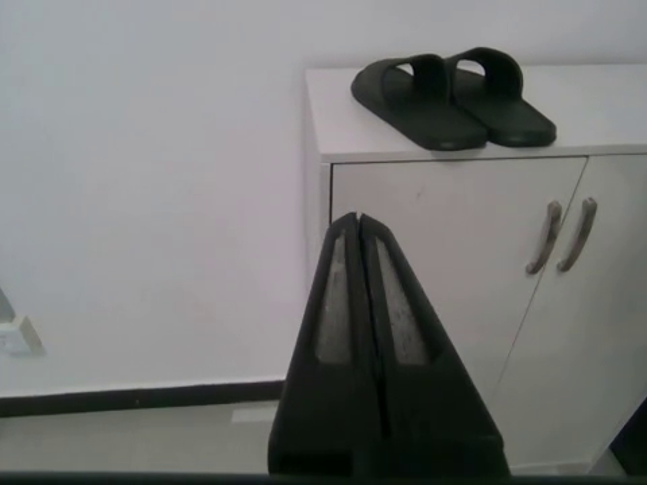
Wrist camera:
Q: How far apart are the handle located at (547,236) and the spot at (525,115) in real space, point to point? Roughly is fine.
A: 12 cm.
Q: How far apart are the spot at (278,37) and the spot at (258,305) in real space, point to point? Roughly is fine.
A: 46 cm.
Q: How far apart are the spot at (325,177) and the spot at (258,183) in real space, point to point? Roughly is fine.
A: 32 cm.
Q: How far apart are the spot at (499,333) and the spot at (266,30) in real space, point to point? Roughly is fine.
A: 48 cm.
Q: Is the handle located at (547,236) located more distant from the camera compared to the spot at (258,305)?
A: No.
